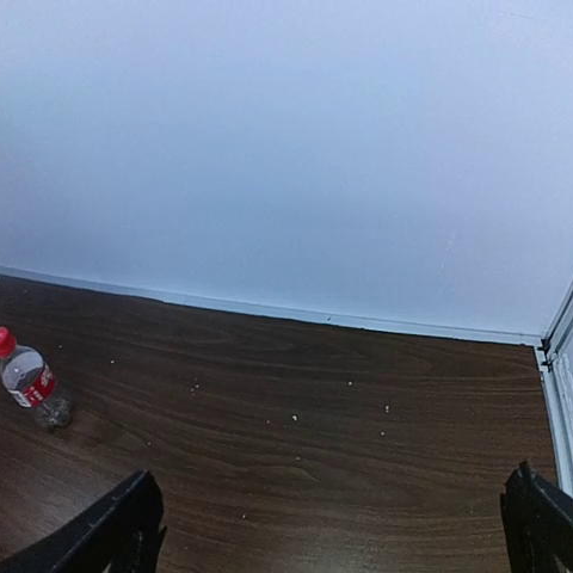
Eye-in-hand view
Side of the small bottle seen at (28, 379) the gripper is on (as seen in the image): right
Horizontally, the gripper falls on this side of the red cap seen at (1, 340) in the photo: right
